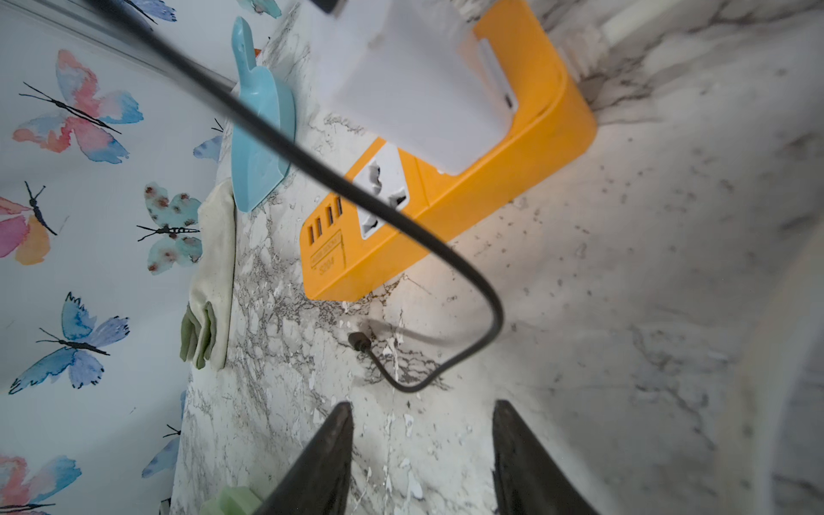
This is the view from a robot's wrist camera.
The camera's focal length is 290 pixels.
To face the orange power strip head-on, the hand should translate 2.8 centimeters to the left and 2.8 centimeters up.
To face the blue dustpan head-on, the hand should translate 19.0 centimeters to the left and 2.2 centimeters up.
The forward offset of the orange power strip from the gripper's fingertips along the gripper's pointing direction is 6.0 centimeters.
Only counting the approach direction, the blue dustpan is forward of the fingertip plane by 29.0 centimeters.
